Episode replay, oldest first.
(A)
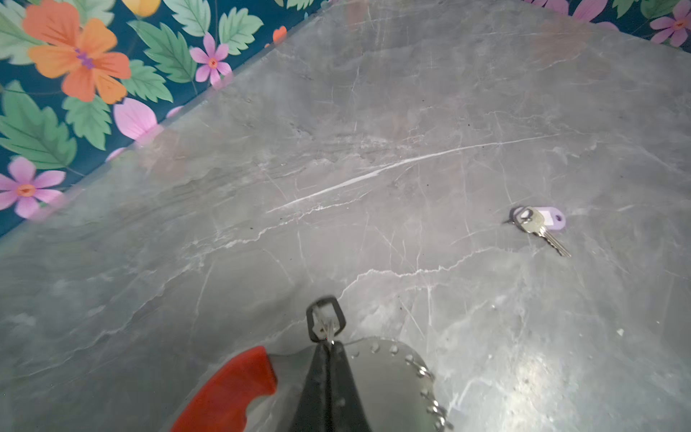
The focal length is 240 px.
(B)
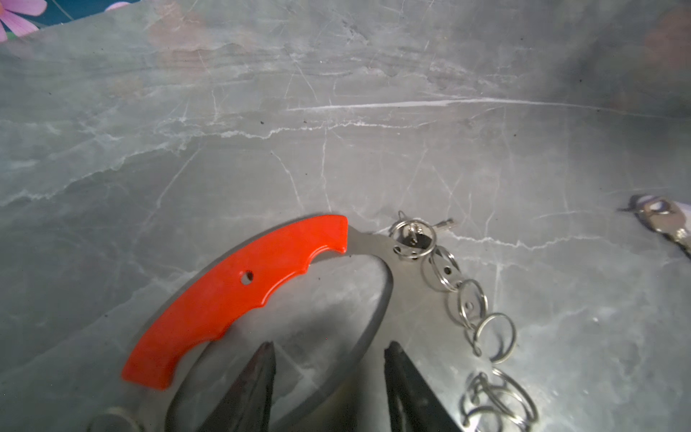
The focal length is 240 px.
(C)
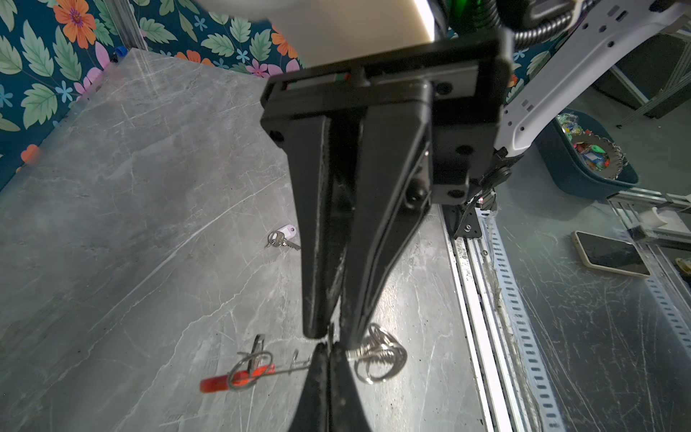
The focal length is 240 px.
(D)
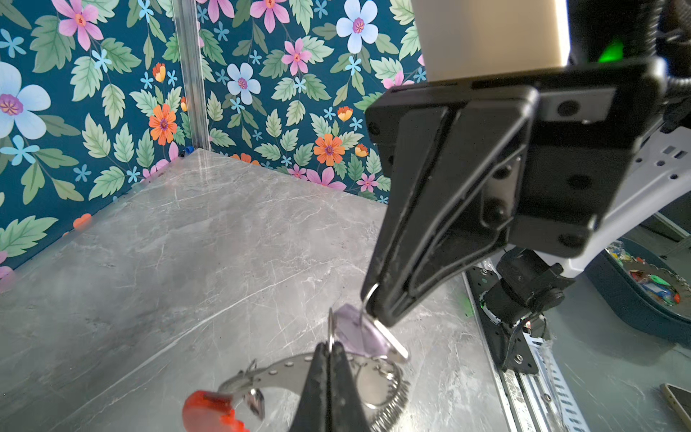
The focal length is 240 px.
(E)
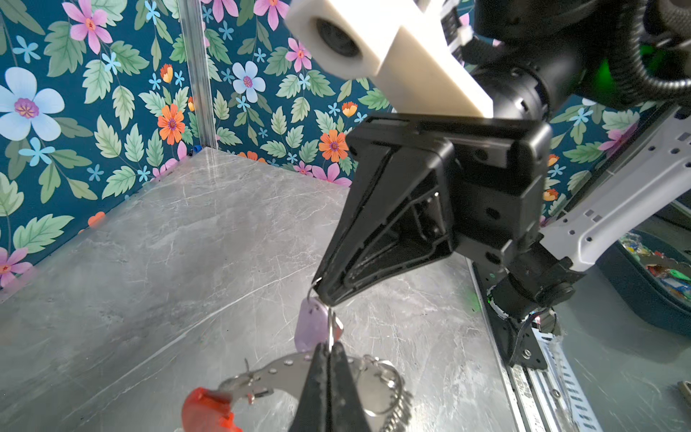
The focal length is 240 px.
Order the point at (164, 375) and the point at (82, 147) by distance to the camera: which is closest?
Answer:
The point at (164, 375).
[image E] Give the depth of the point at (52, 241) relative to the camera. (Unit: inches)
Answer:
~15.3 inches.
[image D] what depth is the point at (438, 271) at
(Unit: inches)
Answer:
~3.8 inches.
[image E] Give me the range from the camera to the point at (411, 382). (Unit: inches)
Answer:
~13.4 inches.
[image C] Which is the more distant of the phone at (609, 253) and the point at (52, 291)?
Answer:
The phone at (609, 253).
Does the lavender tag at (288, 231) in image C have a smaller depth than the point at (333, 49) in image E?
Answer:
Nope.
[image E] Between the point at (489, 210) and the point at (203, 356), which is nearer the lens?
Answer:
The point at (489, 210).
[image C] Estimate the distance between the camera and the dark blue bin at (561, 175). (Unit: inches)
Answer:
~23.2 inches.
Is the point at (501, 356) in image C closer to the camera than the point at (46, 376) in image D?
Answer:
Nope.
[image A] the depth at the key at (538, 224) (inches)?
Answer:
~8.9 inches.
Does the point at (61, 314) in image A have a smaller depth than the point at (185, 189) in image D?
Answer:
Yep.
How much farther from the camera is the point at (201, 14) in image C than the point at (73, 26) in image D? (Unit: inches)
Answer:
7.4 inches.
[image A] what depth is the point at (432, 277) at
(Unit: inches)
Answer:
~8.3 inches.
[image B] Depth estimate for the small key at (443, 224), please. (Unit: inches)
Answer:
~5.7 inches.
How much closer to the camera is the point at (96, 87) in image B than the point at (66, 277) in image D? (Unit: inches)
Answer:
7.0 inches.
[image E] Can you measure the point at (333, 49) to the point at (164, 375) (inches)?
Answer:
~14.7 inches.
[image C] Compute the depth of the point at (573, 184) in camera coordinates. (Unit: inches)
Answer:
~22.6 inches.
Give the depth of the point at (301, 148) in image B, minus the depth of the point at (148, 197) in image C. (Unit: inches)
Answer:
-9.1 inches.
